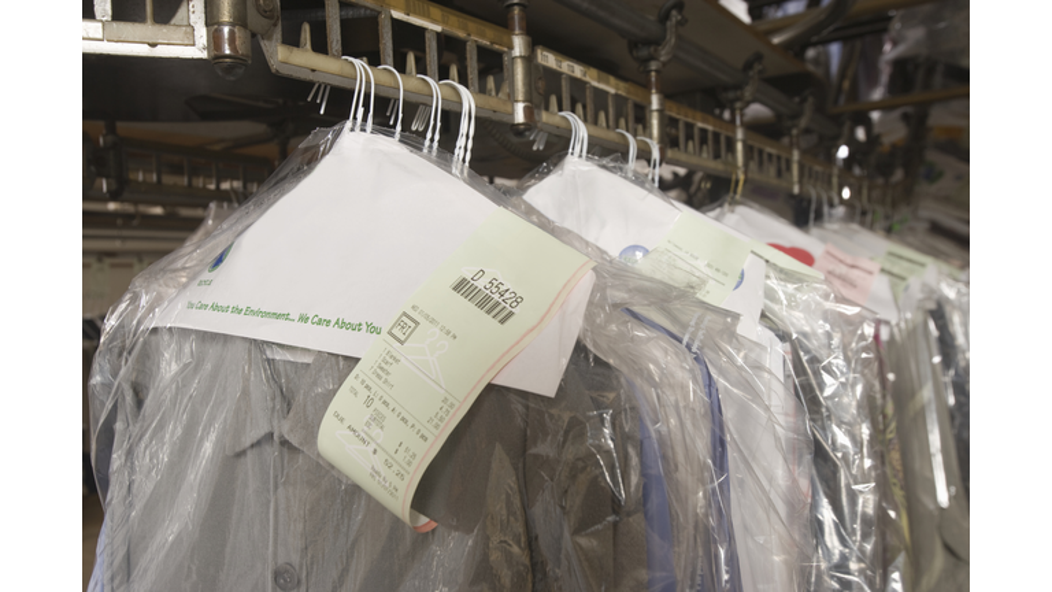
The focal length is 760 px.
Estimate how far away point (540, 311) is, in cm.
55.4
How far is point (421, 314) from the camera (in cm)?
54.1
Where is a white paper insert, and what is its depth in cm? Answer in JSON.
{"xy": [354, 261], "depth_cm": 58.6}
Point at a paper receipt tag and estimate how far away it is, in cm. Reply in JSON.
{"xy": [444, 355], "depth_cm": 53.2}
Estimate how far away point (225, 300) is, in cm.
61.2
